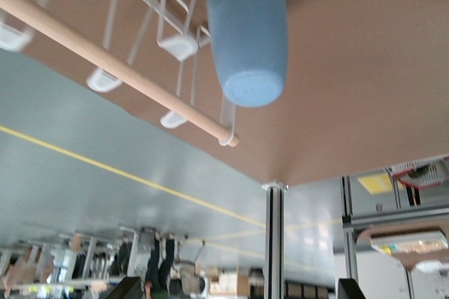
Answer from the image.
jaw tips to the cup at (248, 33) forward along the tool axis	0.130 m
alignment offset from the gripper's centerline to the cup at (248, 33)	left 0.001 m; up 0.156 m
